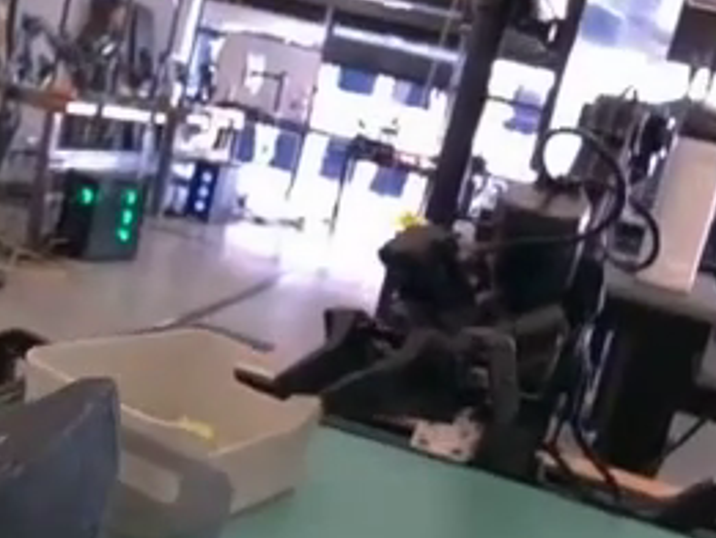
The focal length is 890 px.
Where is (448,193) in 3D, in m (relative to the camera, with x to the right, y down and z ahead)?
(0.129, -0.107, 1.278)

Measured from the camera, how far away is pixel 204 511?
44.9 centimetres

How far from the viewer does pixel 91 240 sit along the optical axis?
462.6cm

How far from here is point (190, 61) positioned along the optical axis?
5052 mm

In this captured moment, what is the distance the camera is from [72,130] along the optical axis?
4.594m

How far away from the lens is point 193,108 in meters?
4.998

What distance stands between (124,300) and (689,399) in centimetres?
318.5

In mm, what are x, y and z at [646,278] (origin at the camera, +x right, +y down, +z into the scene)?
(402, 14, 1245)

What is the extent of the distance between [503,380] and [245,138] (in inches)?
181.11

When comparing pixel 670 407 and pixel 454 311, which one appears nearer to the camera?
pixel 454 311

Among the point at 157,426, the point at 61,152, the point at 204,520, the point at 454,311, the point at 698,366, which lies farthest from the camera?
the point at 61,152

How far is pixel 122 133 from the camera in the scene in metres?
4.804

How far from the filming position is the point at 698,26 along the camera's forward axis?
4.567 metres

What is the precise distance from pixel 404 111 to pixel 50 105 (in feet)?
6.055

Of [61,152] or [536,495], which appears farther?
[61,152]

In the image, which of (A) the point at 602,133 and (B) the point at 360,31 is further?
(B) the point at 360,31

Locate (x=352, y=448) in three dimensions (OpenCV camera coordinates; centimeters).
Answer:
(-0.5, 15.5, 76.3)

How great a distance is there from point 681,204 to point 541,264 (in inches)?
27.85

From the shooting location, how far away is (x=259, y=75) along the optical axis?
4.941m

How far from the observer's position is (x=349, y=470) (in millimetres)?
715

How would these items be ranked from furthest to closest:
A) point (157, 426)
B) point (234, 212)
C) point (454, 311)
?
1. point (234, 212)
2. point (454, 311)
3. point (157, 426)

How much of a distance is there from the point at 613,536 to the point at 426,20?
4.417 meters

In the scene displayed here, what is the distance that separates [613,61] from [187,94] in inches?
156.06
